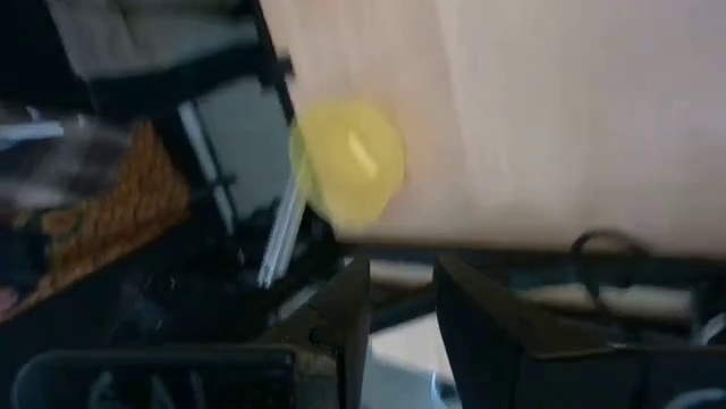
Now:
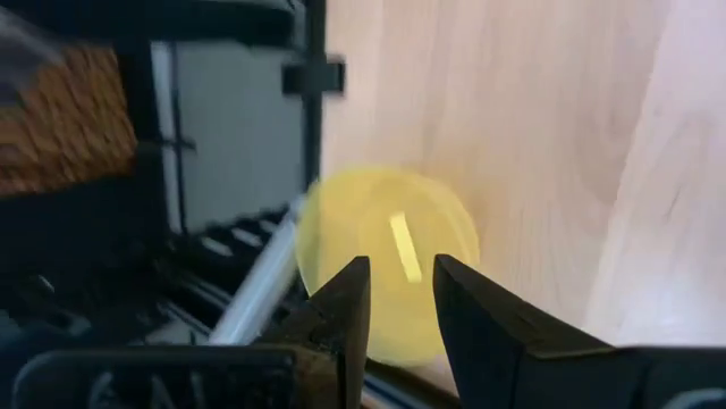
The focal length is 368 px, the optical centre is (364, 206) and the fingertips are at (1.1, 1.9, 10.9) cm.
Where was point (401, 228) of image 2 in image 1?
[355, 144]
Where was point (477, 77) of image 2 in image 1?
[358, 33]
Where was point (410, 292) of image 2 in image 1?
[373, 183]
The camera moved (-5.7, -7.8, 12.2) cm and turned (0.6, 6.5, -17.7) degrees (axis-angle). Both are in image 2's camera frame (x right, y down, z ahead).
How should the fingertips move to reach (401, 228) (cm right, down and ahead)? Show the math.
Same point in image 1: (355, 144)
Lens distortion: small
Corrected for the turn = (355, 144) rotated by (-0.6, -6.5, 17.7) degrees = (333, 141)
Shift in y = 141 - 228 = -87 px
Pixels from centre = 141 - 206 = -65 px
Depth = (focal length * move down - pixels from centre * move ahead) / shift = (368 * (-7.8) - (-65) * 12.2) / (-87) = (-2870.4 - (-793)) / (-87) = -2077.4 / (-87) = 23.9 cm
Right of the camera = (x - centre x) * depth / focal length = (401 - 364) * 23.9 / 368 = 2.4 cm
Down from the camera = (y - centre y) * depth / focal length = (228 - 206) * 23.9 / 368 = 1.4 cm
Offset = (right, down, depth) - fingertips = (2.4, 1.4, 23.9) - (1.1, 1.9, 10.9) = (1.3, -0.5, 13.0) cm
Between the fingers? no
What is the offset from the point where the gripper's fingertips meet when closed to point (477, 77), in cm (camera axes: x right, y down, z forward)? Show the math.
Same point in image 1: (358, 33)
Lens distortion: small
Corrected for the turn = (358, 33) rotated by (-0.6, -6.5, 17.7) degrees = (369, 38)
Shift in x = 369 - 477 = -108 px
Pixels from centre = 369 - 364 = 5 px
Depth = (focal length * move right - pixels from centre * move ahead) / shift = (368 * (-5.7) - 5 * 12.2) / (-108) = (-2097.6 - 61) / (-108) = -2158.6 / (-108) = 20.0 cm
Right of the camera = (x - centre x) * depth / focal length = (477 - 364) * 20.0 / 368 = 6.1 cm
Down from the camera = (y - centre y) * depth / focal length = (77 - 206) * 20.0 / 368 = -7.0 cm
Offset = (right, down, depth) - fingertips = (6.1, -7.0, 20.0) - (1.1, 1.9, 10.9) = (5.0, -8.9, 9.1) cm
Between the fingers? no
